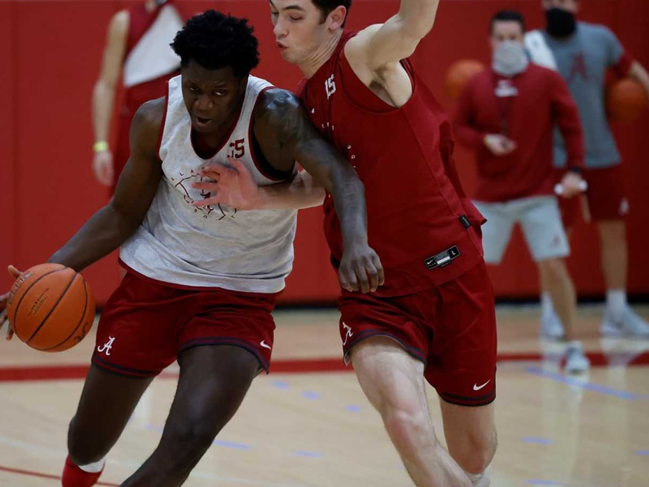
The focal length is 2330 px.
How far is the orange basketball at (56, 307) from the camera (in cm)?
768.4
